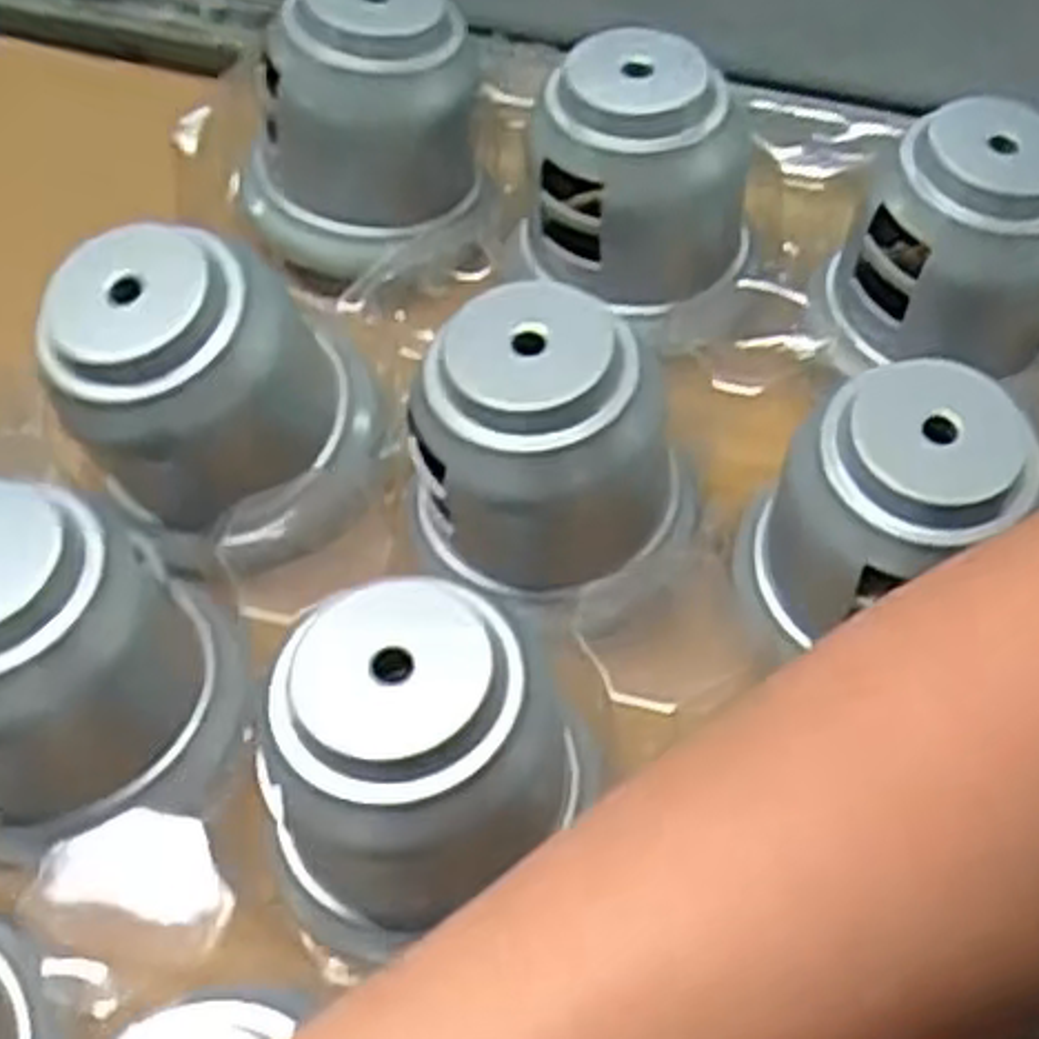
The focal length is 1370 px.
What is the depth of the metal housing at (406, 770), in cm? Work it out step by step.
Edge pixels: (281, 869), (550, 667)
Actual size ≈ 8.3 cm
Size in pixels = √((550 - 281)² + (869 - 667)²) = 336 px
Distance = focal length · actual size / size in pixels = 1370 · 8.3 / 336 = 33.8 cm
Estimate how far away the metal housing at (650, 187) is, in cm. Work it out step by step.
Edge pixels: (632, 26), (634, 314)
Actual size ≈ 9.4 cm
Size in pixels = √((634 - 632)² + (314 - 26)²) = 288 px
Distance = focal length · actual size / size in pixels = 1370 · 9.4 / 288 = 44.7 cm
